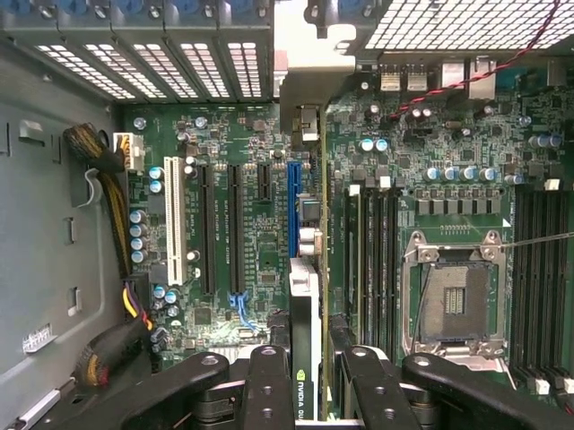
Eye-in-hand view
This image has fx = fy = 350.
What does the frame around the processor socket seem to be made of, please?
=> Silvery metal
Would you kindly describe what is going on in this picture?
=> A robot gripper is holding an NVIDIA-labelled card upright inside an open computer case. Below it is a circuit board with expansion slots on the left and a processor socket between banks of memory slots on the right. Bundled cables run along the left side of the case.
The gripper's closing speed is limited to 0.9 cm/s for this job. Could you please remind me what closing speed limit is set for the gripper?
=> The gripper's closing speed is limited to 0.9 cm/s.
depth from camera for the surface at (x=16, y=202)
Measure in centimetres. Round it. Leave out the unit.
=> 15
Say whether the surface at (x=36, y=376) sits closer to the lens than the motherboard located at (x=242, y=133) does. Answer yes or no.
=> Yes
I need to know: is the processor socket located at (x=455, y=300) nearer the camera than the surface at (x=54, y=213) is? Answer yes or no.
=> No
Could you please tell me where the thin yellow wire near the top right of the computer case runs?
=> The thin wire near the top right is red rather than yellow, and it runs diagonally down over the upper edge of the circuit board.
